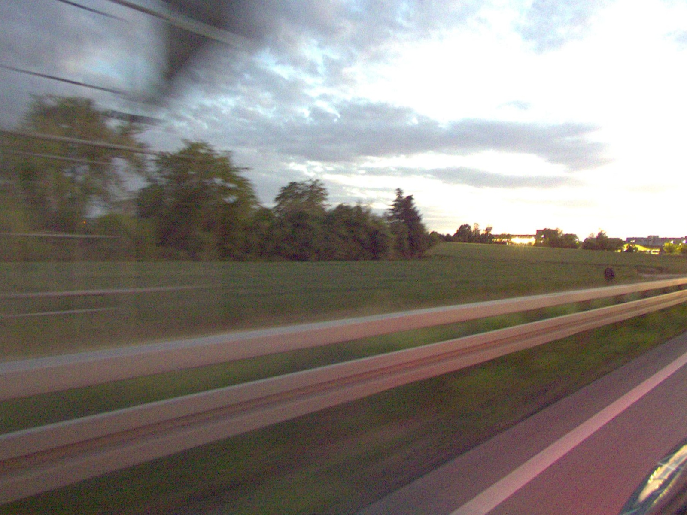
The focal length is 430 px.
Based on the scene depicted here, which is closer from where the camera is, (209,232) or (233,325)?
(233,325)

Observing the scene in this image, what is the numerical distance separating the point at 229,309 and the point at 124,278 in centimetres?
756

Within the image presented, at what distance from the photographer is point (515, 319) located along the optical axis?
9.65 meters

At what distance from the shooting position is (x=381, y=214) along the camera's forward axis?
5475 cm

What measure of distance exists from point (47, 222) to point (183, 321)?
32243 mm

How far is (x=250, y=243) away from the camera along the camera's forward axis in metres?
39.9

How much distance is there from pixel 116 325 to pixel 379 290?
32.7 feet

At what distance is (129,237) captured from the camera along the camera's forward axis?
31762mm

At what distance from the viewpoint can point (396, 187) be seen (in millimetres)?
61335

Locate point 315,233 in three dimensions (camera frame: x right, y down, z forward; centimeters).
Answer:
(-293, -238, 4404)

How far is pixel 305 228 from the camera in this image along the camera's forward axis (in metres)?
43.8

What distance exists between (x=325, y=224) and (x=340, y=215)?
2.43m

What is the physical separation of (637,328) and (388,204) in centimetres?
5207

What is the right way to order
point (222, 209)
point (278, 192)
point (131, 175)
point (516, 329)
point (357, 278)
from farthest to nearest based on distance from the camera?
point (278, 192) → point (131, 175) → point (222, 209) → point (357, 278) → point (516, 329)

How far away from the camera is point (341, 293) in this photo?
16.2m

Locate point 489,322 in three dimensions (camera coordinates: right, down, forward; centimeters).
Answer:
(305, 132, 904)

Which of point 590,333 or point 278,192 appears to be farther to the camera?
point 278,192

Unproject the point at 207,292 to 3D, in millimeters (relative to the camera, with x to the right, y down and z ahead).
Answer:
(-4572, 1117, 14165)

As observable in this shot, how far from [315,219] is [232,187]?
9.62 metres

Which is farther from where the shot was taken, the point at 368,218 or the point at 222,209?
the point at 368,218

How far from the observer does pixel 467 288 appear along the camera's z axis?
69.9 ft

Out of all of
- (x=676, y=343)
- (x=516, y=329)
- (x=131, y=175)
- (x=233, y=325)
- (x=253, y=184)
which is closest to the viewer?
(x=676, y=343)

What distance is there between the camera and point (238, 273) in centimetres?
2214
